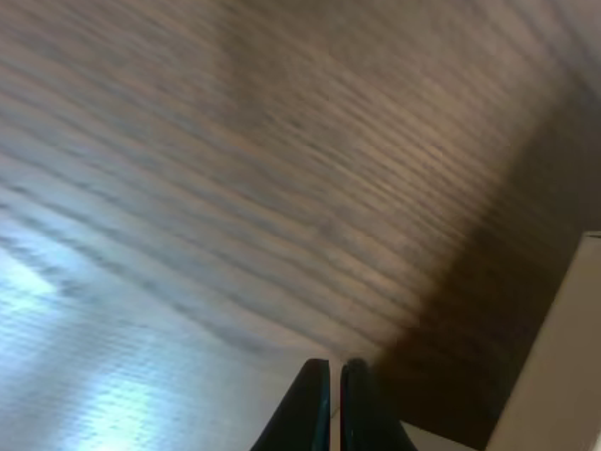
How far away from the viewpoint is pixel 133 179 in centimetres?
19.1

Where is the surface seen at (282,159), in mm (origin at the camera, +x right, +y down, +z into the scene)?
(-7, -29, 205)

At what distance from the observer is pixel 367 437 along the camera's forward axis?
61 millimetres

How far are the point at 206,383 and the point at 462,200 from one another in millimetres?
160

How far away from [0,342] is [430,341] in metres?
0.208

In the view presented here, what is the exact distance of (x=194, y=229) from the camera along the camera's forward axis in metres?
0.204

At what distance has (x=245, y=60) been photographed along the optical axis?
0.617 ft

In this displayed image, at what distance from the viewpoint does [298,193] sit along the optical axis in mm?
212

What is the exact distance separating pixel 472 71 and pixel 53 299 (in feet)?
0.703

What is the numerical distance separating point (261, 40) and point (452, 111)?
98 millimetres

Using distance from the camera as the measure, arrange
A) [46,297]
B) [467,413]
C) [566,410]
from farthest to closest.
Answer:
[467,413] > [46,297] > [566,410]

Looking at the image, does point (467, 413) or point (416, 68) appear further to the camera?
point (467, 413)

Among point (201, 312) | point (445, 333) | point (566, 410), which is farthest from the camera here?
point (445, 333)

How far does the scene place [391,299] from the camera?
24.4 centimetres

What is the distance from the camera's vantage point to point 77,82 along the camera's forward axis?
0.574 ft

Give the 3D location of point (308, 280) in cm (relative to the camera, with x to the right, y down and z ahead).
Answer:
(0.4, 2.7, 22.7)

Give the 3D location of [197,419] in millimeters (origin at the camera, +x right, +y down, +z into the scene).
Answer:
(-51, 97, 234)

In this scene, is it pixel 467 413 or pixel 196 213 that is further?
pixel 467 413

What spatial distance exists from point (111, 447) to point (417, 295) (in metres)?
0.170

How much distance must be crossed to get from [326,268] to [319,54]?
0.327 ft

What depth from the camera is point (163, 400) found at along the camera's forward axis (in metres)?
0.226

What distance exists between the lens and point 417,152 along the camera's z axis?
22.2 cm
